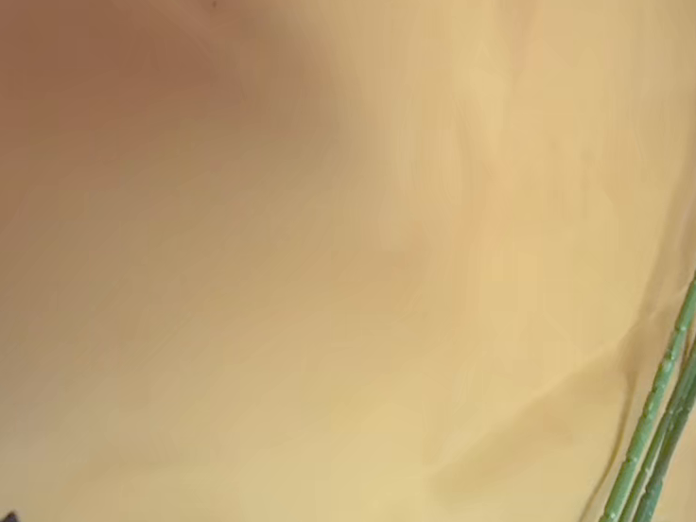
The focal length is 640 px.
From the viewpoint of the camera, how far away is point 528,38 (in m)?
0.21

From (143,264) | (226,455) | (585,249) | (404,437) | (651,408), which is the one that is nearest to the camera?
(143,264)

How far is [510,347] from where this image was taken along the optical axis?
22.3 cm

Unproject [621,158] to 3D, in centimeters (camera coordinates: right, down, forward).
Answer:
(10.9, -4.0, 25.7)

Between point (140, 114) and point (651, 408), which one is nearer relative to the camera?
point (140, 114)

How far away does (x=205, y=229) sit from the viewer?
0.456 ft

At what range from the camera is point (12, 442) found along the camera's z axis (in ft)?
0.39

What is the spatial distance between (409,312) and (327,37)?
7.6cm

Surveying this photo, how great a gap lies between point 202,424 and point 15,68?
0.08 meters

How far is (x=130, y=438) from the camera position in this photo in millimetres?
136

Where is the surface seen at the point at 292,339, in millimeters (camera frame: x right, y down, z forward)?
(-14, 17, 160)

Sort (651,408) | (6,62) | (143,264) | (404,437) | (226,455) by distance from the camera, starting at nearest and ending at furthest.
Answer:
(6,62), (143,264), (226,455), (404,437), (651,408)

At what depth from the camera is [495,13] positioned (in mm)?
193

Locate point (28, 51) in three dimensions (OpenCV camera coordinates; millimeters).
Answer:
(-58, -35, 110)

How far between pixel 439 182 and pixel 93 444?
111 mm

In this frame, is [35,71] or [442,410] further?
[442,410]

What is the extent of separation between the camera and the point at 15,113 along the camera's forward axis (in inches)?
4.35

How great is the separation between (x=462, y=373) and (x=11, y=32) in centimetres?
15.4

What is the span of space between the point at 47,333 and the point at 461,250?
0.12m

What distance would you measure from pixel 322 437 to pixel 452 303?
0.06 meters

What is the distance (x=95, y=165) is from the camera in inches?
4.78

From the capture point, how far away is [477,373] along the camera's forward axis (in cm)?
21.2
